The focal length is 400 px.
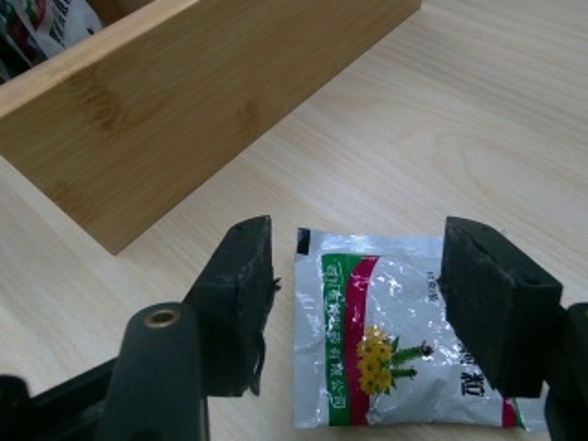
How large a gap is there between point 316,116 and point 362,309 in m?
0.110

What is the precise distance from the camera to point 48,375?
15.0 centimetres

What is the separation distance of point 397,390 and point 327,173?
0.324 ft

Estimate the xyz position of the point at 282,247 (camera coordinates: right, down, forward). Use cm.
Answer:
(-0.5, 1.1, 16.7)

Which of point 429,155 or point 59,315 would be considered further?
point 429,155

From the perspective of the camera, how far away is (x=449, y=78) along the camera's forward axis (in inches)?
8.27

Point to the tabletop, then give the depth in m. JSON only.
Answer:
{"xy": [579, 120], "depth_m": 0.185}

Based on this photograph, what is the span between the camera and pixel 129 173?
15.6 cm

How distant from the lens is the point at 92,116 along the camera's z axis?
0.133 m

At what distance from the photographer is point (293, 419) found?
0.132 m

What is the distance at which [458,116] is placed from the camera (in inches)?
7.67

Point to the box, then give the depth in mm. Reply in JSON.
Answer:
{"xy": [162, 111], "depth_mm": 151}

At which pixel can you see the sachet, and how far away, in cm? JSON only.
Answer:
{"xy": [394, 339], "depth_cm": 12.8}

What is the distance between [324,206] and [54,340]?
0.385 feet

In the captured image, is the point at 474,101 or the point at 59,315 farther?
the point at 474,101

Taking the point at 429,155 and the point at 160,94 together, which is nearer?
the point at 160,94

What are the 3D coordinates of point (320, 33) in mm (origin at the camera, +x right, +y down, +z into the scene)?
(13, -90, 192)

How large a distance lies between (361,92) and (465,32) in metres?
0.082

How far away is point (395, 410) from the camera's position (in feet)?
0.398

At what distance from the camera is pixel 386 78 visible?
215 millimetres
